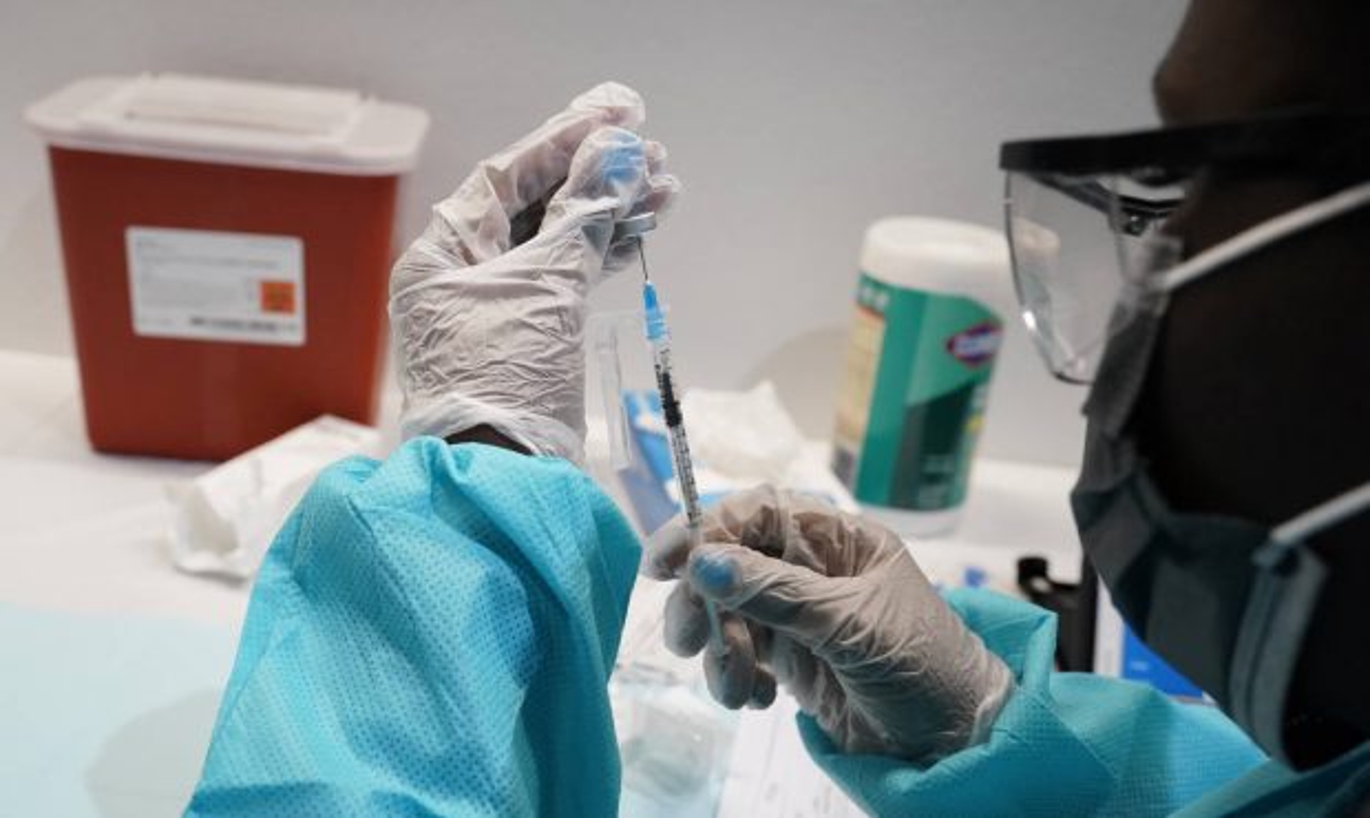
Q: What is the depth value of the green and white canister located at (920, 368)? Tell me briefly.
A: Roughly 118.2 cm from the viewpoint.
Q: So how long's the white canister lid located at (233, 122)? Answer in a sentence.
A: I'd guess 23.9 cm.
Q: Hey, how wide's the red sharps container? Tell me briefly.
A: Just about 23.0 cm.
Q: In the real world, how wide is the green and white canister located at (920, 368)? Tell me briefly.
A: The green and white canister located at (920, 368): about 9.3 cm.
Q: Looking at this picture, how long is the green and white canister located at (920, 368)? Tell me briefly.
A: 20.4 cm, roughly.
